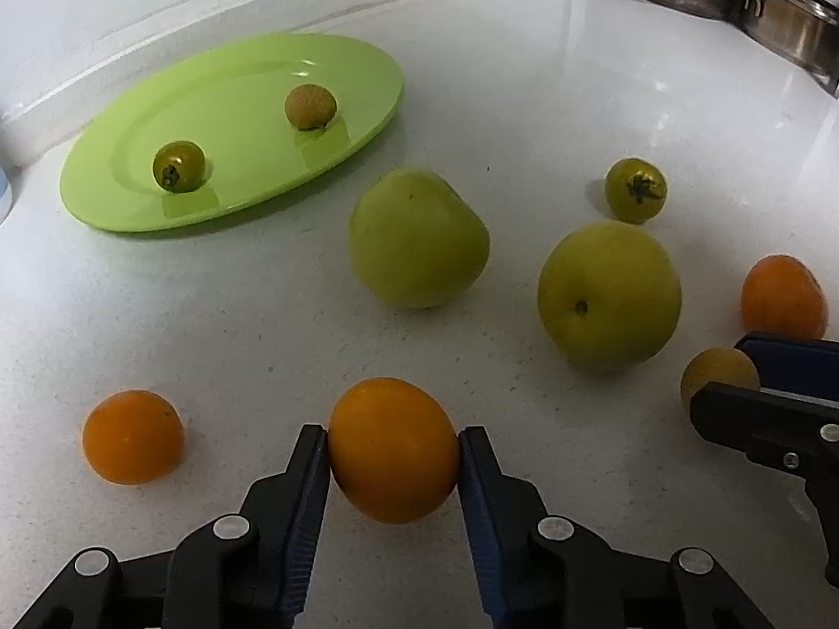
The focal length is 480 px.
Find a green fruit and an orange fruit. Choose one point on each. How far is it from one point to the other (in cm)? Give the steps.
Green fruit: pixel (417, 242), depth ≈ 14.9 cm
Orange fruit: pixel (391, 437), depth ≈ 10.7 cm
Difference in the image plane ≈ 5.2 cm
Depth difference = 14.9 - 10.7 = 4.2 cm
Distance = √(difference in the image plane² + depth difference²) = √(5.2² + 4.2²) = 6.7 cm
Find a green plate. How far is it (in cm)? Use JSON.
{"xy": [219, 98], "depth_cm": 29.1}
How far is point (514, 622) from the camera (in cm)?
6.5
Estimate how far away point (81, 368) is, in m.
0.17
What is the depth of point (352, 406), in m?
0.11
